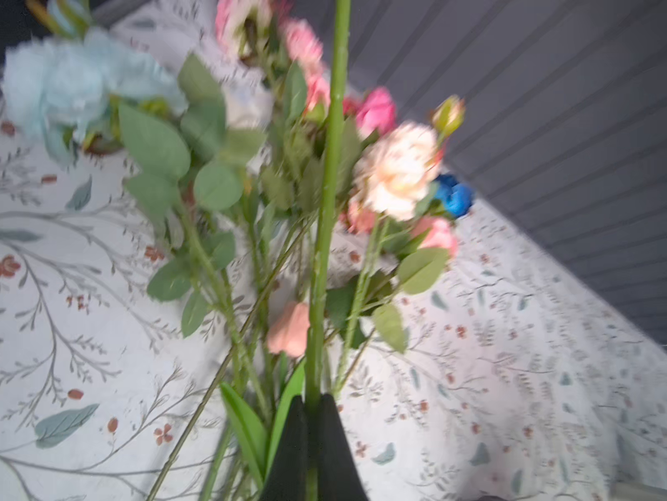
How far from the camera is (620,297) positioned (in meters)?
0.641

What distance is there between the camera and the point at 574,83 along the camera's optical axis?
38.5 centimetres

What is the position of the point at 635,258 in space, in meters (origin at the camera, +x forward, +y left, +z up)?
(0.556, -0.544, -0.014)

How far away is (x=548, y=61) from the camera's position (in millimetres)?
375

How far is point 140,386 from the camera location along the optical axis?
0.625ft

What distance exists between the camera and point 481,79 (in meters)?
0.410

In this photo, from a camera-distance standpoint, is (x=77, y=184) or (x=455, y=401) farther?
(x=455, y=401)

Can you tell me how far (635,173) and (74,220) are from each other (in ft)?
2.257

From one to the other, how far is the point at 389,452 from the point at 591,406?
392 millimetres

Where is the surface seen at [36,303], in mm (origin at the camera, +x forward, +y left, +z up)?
(175, 205, -34)

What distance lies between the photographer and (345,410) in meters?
0.263

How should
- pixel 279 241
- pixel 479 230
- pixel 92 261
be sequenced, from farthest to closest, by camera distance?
pixel 479 230
pixel 279 241
pixel 92 261

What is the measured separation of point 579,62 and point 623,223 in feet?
0.953

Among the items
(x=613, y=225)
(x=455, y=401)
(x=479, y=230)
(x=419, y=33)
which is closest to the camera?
(x=455, y=401)

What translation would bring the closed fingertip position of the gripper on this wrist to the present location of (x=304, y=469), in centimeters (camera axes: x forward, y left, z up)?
(-2.9, -0.2, 0.3)

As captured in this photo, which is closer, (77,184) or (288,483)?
(288,483)

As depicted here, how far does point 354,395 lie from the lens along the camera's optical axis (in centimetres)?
27.2

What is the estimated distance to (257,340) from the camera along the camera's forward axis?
0.236 meters

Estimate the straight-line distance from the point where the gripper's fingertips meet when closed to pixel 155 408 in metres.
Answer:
0.164

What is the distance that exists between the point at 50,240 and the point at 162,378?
12.6cm

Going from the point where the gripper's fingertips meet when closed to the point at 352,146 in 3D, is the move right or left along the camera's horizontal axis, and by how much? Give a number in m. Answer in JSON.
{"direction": "right", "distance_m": 0.027}

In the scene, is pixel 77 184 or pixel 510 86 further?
pixel 510 86

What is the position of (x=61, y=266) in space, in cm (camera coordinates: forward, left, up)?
(18.8, 19.9, -1.1)

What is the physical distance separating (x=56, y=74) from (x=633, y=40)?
1.777ft

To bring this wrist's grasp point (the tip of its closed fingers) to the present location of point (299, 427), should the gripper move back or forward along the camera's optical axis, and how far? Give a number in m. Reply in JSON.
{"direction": "back", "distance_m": 0.017}

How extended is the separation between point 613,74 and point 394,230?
1.113ft

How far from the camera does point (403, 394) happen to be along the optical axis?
300 mm
